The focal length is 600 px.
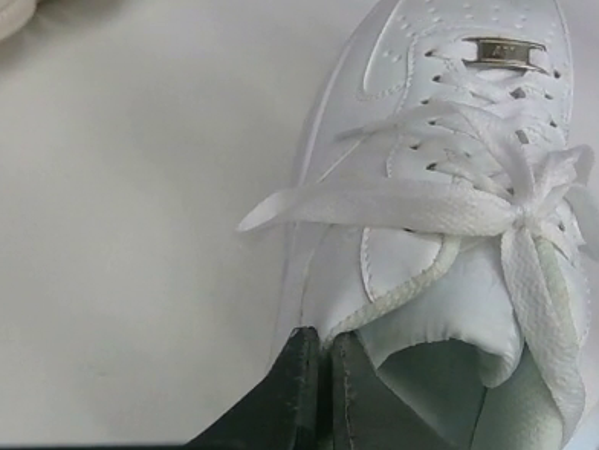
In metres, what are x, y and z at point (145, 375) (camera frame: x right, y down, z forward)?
(-0.079, 0.078, 0.306)

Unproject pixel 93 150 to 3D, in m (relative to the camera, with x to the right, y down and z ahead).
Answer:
(-0.127, -0.045, 0.377)

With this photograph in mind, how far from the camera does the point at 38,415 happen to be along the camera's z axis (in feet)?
0.954

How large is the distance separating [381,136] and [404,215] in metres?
0.045

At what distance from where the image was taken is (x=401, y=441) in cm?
7.7

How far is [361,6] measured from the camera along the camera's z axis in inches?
18.62

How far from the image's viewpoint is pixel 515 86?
0.624 ft

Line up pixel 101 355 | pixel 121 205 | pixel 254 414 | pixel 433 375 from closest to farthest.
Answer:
pixel 254 414 → pixel 433 375 → pixel 101 355 → pixel 121 205

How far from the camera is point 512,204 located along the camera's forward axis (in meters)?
0.143

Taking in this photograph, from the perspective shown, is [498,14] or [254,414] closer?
[254,414]

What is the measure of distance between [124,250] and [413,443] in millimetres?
290

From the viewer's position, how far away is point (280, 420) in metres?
0.087

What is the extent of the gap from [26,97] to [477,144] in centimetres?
32.6

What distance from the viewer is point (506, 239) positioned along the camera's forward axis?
13.8 cm

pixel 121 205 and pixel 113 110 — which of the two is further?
pixel 113 110

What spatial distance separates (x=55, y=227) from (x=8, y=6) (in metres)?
0.134

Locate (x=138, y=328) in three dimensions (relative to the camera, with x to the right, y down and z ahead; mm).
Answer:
(-86, 55, 319)

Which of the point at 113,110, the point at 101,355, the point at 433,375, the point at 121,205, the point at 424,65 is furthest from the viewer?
the point at 113,110

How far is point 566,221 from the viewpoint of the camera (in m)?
0.150

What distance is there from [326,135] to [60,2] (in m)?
0.322

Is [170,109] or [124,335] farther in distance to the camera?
[170,109]

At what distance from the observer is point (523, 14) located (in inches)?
8.66

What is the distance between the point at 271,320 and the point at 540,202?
208 millimetres
